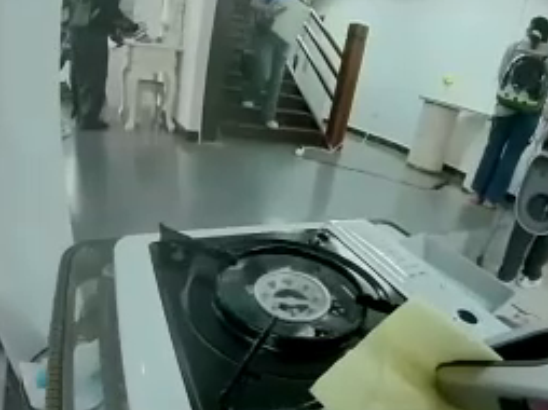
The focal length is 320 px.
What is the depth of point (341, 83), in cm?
302.0
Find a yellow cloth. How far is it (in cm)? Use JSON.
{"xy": [385, 378], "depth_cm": 19.6}
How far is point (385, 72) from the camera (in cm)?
363.2
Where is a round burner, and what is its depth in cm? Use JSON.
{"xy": [292, 296], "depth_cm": 28.9}
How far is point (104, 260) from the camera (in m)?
0.40
